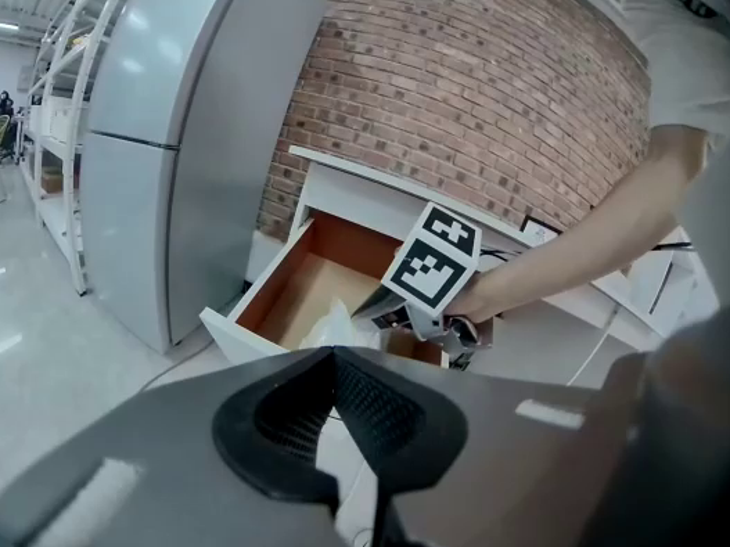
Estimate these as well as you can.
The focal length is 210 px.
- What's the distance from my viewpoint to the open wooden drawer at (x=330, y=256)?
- 49.3 cm
